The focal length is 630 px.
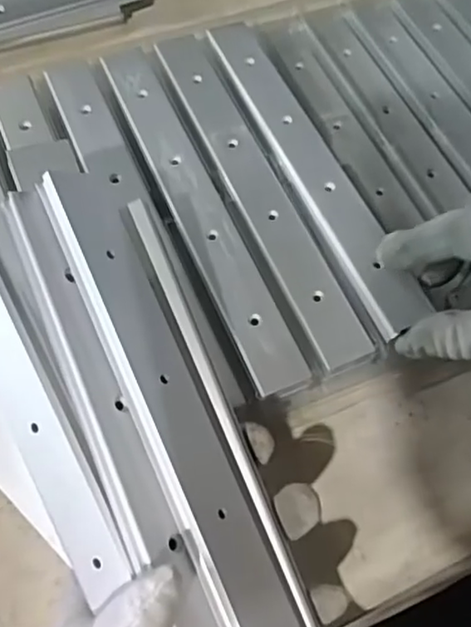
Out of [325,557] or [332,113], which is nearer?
[325,557]

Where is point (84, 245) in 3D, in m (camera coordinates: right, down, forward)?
(-0.064, -0.029, 0.268)

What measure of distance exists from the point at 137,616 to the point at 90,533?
0.04 metres

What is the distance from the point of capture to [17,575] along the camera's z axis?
0.31 m

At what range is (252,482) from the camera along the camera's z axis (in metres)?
0.28

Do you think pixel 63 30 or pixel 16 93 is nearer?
pixel 16 93

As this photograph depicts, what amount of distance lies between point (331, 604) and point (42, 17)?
415 millimetres

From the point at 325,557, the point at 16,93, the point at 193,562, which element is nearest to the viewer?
the point at 193,562

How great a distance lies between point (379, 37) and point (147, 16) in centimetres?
17.5

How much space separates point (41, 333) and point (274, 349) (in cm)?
12.9

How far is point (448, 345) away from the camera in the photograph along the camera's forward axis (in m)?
0.32

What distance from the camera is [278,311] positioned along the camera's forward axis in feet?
1.15

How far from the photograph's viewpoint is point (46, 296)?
0.865 ft

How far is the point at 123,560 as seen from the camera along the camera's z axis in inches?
9.71

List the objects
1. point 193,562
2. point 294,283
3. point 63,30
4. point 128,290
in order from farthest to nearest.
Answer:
point 63,30, point 294,283, point 128,290, point 193,562

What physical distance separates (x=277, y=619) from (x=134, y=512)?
0.07 m

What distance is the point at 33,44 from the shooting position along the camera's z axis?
445 millimetres

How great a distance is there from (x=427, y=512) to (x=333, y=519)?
51mm

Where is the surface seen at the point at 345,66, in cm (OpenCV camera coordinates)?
(7.8, -17.5, 44.7)

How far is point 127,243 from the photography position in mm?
287

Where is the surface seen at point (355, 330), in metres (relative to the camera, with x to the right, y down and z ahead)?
(0.067, 0.010, 0.346)

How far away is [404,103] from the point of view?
432mm

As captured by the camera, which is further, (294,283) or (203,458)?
(294,283)
